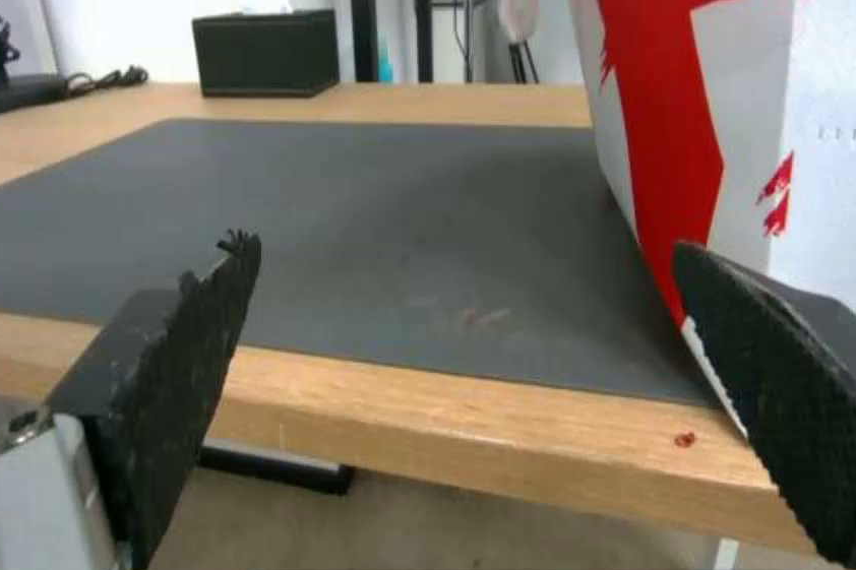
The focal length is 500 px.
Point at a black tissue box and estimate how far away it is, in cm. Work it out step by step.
Position in the image: (251, 54)
Opposite edges: (198, 58), (337, 52)
Span in pixels = √((337 - 198)² + (58 - 52)²) = 139 px
Physical span ≈ 22.7 cm
Distance from the camera = focal length × physical span / span in pixels = 500 × 22.7 / 139 = 81.7 cm
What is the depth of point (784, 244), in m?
0.19
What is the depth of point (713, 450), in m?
0.22
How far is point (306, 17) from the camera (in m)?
0.78
